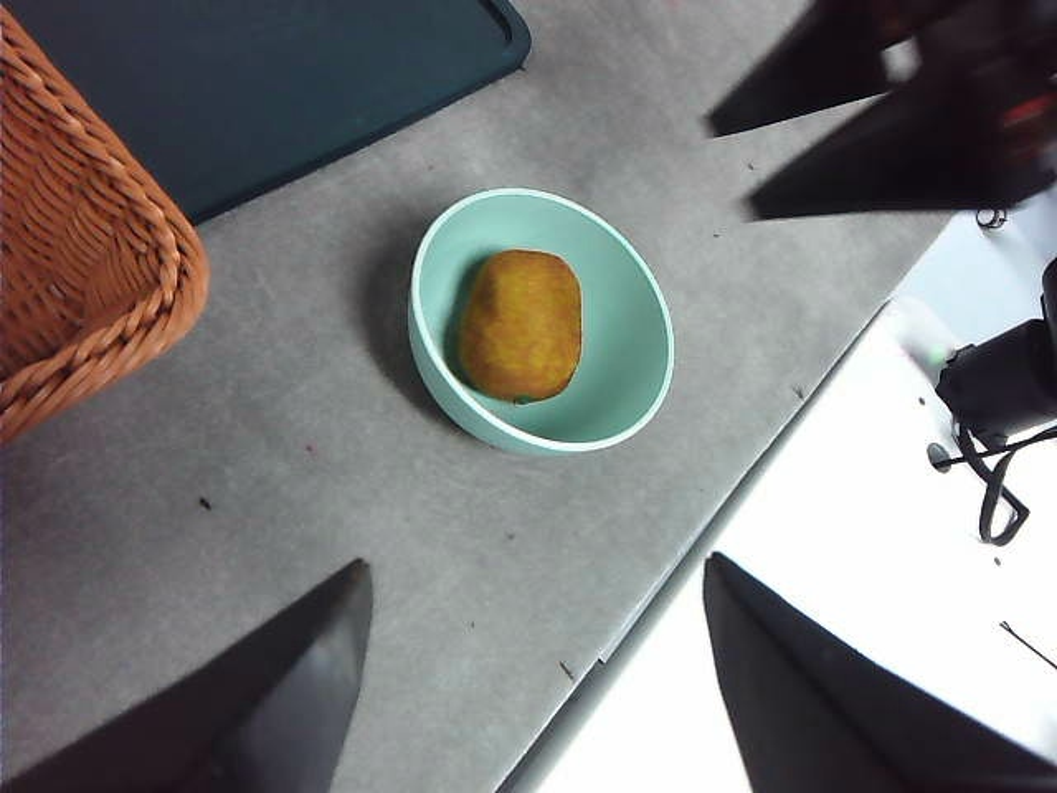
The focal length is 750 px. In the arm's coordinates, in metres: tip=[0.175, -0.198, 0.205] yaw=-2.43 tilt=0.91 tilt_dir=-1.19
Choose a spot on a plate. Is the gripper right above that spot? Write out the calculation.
Plate: pixel (283, 85)
Spot straight below the gripper: (350, 699)
Gap right in the image ≈ -0.066 m
Gap up in the image ≈ 0.265 m
Image right, in the arm's axes = (cos(yaw), sin(yaw)) = (cos(-2.43), sin(-2.43)) = (-0.757, -0.653)
Image up, in the arm's axes = (-sin(yaw), cos(yaw)) = (0.653, -0.757)
Move = gap right × image right + gap up × image up = -0.066 × (-0.757, -0.653) + 0.265 × (0.653, -0.757) = (0.223, -0.158) m
New position = tip + move = (0.175, -0.198) + (0.223, -0.158) = (0.398, -0.356) m
Distance to move = √(0.223² + (-0.158)²) = 0.273 m
Lined up (within 0.02 m)? 0.273 ≥ 0.02, so no
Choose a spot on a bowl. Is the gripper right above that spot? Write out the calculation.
Bowl: pixel (626, 331)
Spot straight below the gripper: (350, 699)
Gap right in the image ≈ 0.107 m
Gap up in the image ≈ 0.165 m
Image right, in the arm's axes = (cos(yaw), sin(yaw)) = (cos(-2.43), sin(-2.43)) = (-0.757, -0.653)
Image up, in the arm's axes = (-sin(yaw), cos(yaw)) = (0.653, -0.757)
Move = gap right × image right + gap up × image up = 0.107 × (-0.757, -0.653) + 0.165 × (0.653, -0.757) = (0.027, -0.195) m
New position = tip + move = (0.175, -0.198) + (0.027, -0.195) = (0.202, -0.393) m
Distance to move = √(0.027² + (-0.195)²) = 0.197 m
Lined up (within 0.02 m)? 0.197 ≥ 0.02, so no
